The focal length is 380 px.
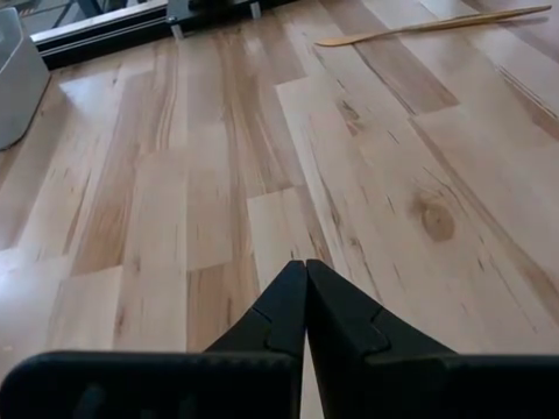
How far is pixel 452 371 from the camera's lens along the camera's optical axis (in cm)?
3.7

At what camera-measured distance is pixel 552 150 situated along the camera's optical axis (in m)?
0.242

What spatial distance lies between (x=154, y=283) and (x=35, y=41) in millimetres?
513

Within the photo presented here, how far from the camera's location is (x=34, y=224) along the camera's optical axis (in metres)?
0.294

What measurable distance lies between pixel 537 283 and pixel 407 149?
0.120 m

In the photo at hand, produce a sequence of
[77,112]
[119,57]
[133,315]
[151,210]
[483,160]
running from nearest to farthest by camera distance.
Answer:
[133,315], [483,160], [151,210], [77,112], [119,57]

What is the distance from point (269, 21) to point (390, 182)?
1.063 ft

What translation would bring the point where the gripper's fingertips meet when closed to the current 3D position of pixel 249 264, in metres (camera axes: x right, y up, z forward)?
(-0.026, -0.013, 0.118)

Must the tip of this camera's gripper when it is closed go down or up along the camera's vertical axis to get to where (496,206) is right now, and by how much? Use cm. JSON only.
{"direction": "up", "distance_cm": 2.2}

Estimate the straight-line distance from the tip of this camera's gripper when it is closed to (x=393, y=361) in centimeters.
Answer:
5.6

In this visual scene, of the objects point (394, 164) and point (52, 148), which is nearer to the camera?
point (394, 164)

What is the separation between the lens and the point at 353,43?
1.288 feet

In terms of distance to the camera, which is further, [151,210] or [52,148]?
[52,148]

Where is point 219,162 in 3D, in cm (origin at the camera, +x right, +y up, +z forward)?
(-4.8, 3.8, 30.1)

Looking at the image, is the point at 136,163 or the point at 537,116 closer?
the point at 537,116

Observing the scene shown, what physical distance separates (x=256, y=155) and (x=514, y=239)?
182mm

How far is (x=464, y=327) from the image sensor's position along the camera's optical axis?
178 millimetres

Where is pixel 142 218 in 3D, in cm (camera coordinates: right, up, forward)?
(-10.0, -0.6, 27.4)

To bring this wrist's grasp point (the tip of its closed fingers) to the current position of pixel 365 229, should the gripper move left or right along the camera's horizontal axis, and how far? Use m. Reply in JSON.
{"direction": "right", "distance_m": 0.043}

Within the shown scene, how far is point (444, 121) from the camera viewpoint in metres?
0.282

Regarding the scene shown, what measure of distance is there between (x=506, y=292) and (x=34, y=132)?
1.482ft

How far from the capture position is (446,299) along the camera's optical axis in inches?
7.45

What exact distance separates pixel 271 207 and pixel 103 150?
0.190 metres

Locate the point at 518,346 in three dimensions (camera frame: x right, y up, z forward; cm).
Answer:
(10.7, -6.1, 16.8)

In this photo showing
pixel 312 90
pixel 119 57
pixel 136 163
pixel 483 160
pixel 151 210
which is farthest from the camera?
pixel 119 57

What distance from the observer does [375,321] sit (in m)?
0.069

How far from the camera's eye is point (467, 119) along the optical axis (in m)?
0.279
